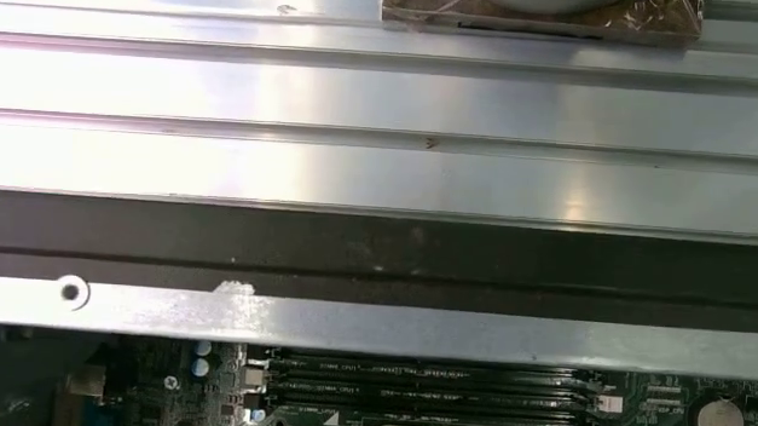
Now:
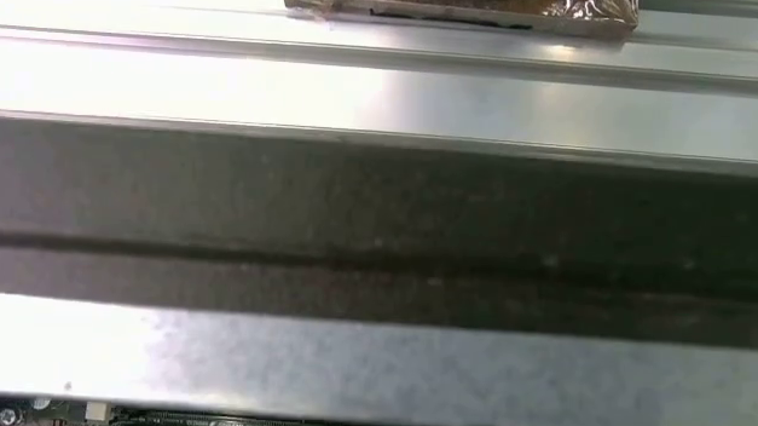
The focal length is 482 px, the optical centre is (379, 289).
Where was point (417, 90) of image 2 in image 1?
[500, 96]
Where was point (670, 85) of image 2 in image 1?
[727, 89]
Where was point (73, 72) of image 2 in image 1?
[195, 82]
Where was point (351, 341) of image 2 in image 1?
[662, 336]
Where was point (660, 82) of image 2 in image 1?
[718, 87]
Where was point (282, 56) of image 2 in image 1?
[379, 66]
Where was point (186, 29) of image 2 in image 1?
[293, 42]
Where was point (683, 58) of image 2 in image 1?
[741, 64]
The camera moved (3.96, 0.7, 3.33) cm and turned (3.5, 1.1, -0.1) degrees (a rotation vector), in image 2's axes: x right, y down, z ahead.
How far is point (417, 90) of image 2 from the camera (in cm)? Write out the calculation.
Match in image 1: (500, 96)
Lens distortion: small
Without the rotation = (500, 96) rotated by (-3.5, -1.1, 0.1) degrees = (488, 130)
Shift in x = 488 - 417 = 71 px
Pixels from centre = 488 - 379 = 109 px
Depth = (focal length × move right - pixels from centre × move ahead) / shift = (482 × 3.96 - 109 × 3.33) / 71 = (1908.72 - 362.97) / 71 = 1545.75 / 71 = 21.8 cm
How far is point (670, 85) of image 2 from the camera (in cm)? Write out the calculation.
Match in image 1: (727, 89)
Lens distortion: small
Without the rotation = (727, 89) rotated by (-3.5, -1.1, 0.1) degrees = (706, 126)
Shift in y = 126 - 85 = 41 px
Pixels from centre = 126 - 289 = -163 px
Depth = (focal length × move down - pixels from centre × move ahead) / shift = (482 × 0.7 - (-163) × 3.33) / 41 = (337.4 - (-542.79)) / 41 = 880.19 / 41 = 21.5 cm
